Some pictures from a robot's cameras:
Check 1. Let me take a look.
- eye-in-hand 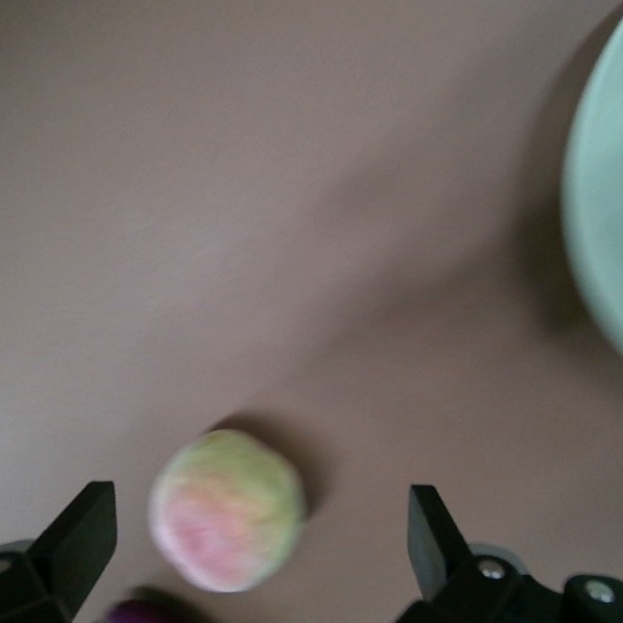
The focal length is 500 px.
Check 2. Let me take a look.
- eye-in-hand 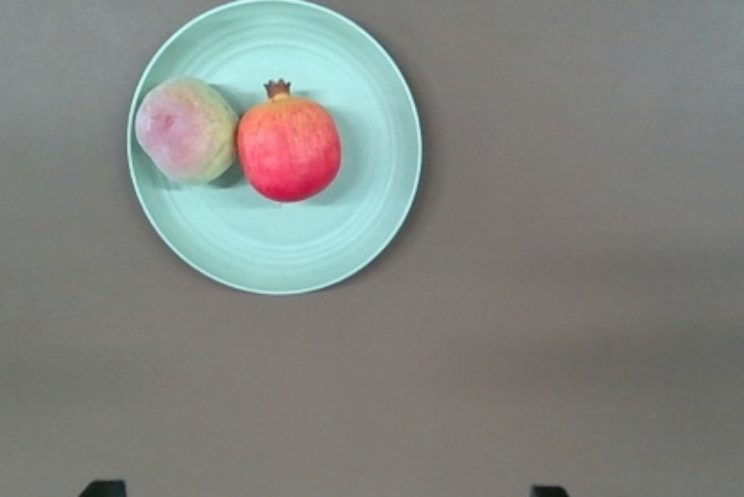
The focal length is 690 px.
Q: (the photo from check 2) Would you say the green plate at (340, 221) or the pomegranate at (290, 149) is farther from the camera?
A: The green plate.
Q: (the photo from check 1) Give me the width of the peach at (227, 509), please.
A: Approx. 7.6cm.
